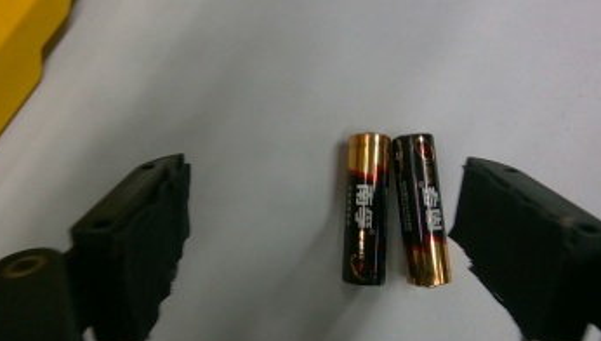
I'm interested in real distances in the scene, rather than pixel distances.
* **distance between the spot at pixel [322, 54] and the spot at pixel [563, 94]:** 9.0 centimetres
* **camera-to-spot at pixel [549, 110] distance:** 14.0 centimetres
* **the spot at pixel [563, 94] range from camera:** 14.0 centimetres
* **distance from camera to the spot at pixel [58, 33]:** 14.2 centimetres
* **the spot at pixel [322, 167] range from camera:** 13.7 centimetres
